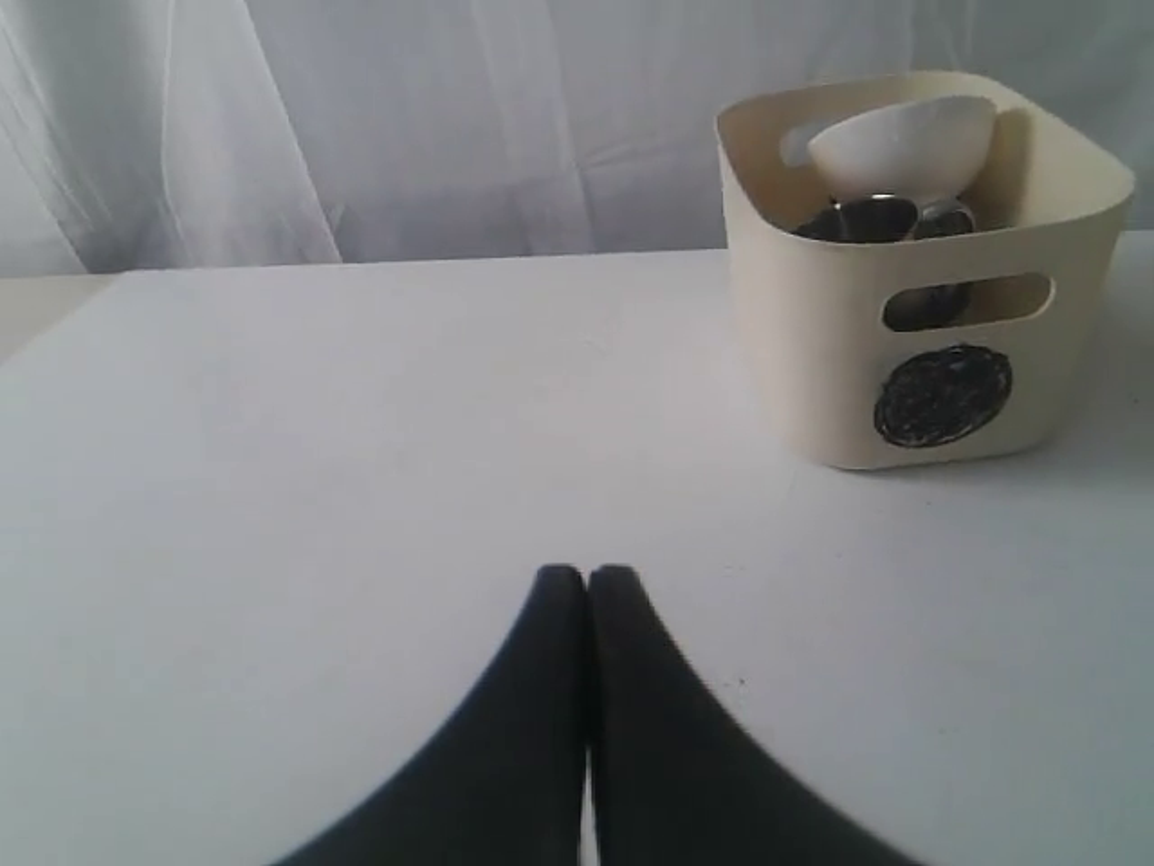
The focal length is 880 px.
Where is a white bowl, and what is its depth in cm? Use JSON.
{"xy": [924, 148], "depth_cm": 49.7}
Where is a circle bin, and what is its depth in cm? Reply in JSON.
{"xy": [862, 396], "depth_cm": 44.0}
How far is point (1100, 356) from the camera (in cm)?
55.2
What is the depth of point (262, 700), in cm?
40.5
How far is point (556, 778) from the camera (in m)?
0.071
